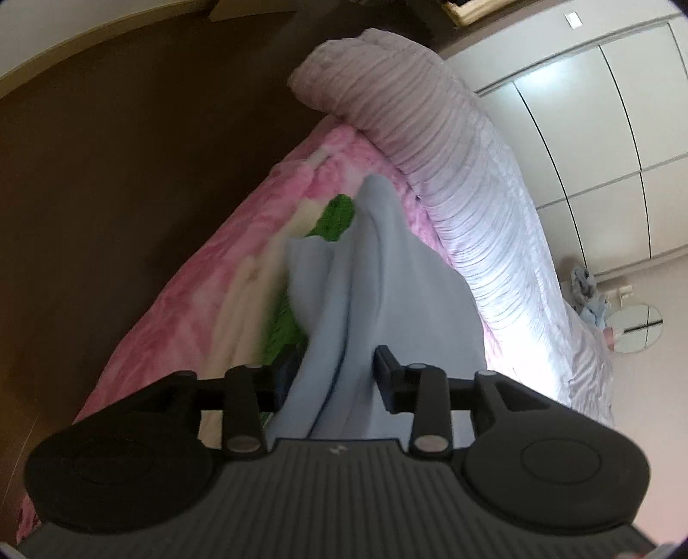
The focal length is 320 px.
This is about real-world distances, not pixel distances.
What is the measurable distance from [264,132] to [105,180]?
62.8cm

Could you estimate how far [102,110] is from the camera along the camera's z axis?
686 millimetres

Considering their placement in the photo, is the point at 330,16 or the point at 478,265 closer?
the point at 478,265

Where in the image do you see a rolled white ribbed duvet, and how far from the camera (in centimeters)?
(452, 172), 49.1 centimeters

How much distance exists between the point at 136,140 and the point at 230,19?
92.0 cm

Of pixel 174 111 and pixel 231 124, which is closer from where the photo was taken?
pixel 174 111

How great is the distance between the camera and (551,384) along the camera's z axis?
809 mm

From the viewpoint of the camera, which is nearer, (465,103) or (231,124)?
(465,103)

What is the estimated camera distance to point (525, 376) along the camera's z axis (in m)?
0.791

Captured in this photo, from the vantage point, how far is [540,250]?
2.668 ft

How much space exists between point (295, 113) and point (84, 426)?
4.600ft

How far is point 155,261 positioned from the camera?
75.6 centimetres

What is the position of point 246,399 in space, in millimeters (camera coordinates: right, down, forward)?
(-25, 34, 79)

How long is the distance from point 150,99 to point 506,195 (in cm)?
108.2

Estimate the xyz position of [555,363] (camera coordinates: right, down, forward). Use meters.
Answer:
(0.665, 0.278, 0.783)

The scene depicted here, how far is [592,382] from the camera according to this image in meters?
1.064

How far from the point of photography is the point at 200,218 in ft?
2.864

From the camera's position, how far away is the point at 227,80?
3.428 ft
